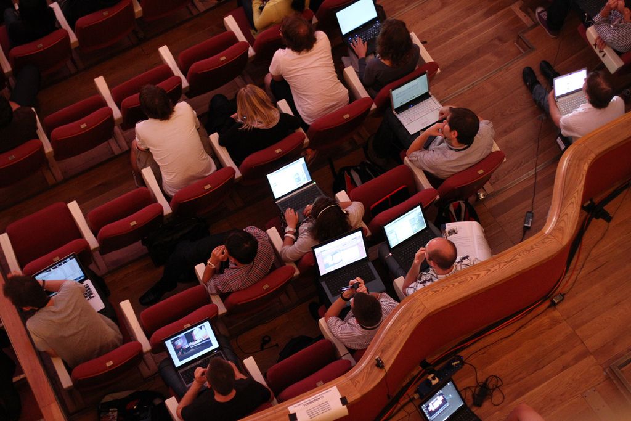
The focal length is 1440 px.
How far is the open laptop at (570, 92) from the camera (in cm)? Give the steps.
Edge pixels: (570, 72), (570, 113)
Real size ≈ 27.8 cm
Apparent size = 113 − 72 = 41 px
Distance = focal length × real size ÷ apparent size = 1440 × 27.8 ÷ 41 = 976.4 cm
